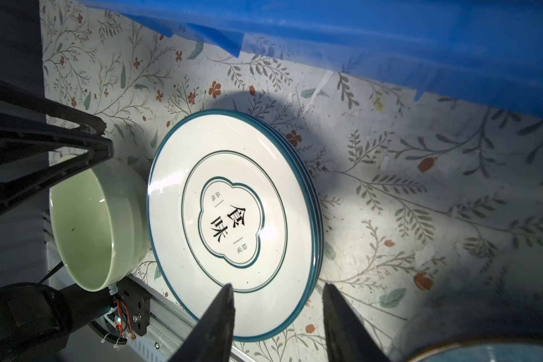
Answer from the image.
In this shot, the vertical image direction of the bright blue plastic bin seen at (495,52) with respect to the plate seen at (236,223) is up.
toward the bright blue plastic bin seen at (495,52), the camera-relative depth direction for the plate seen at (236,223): closer
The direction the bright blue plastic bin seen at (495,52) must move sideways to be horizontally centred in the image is left.
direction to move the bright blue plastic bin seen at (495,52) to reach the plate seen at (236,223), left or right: left
